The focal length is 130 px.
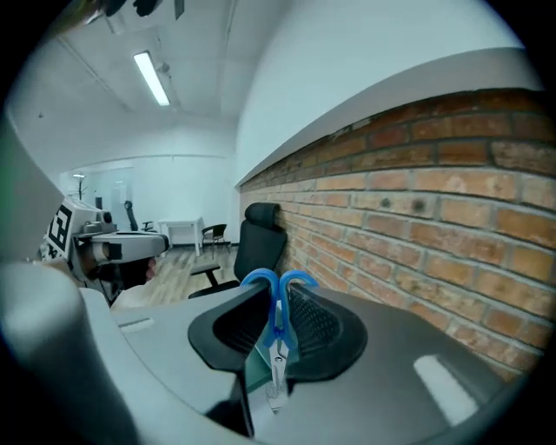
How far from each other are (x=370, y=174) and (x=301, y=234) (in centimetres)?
41.5

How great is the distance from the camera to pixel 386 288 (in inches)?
10.42

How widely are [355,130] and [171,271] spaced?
9.199ft

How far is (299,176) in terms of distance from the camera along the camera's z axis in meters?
0.656

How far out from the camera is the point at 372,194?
31.5 cm

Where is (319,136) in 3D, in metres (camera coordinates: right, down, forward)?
(0.144, -0.296, 0.411)

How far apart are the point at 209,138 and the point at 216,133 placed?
0.199 m

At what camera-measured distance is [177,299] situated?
4.182ft

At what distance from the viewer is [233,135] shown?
263.6 cm

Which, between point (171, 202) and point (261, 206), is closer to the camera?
point (261, 206)

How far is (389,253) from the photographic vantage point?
0.268 metres

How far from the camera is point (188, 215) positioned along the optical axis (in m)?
2.551

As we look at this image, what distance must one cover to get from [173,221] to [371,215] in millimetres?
2991

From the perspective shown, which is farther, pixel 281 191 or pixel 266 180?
pixel 266 180

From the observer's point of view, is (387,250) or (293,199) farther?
(293,199)

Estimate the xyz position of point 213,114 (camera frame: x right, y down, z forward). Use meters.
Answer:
(-1.515, -2.419, 2.362)

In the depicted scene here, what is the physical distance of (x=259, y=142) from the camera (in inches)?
33.41

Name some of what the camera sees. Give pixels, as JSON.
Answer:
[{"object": "scissors", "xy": [277, 328]}, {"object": "brick wall", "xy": [434, 174]}]
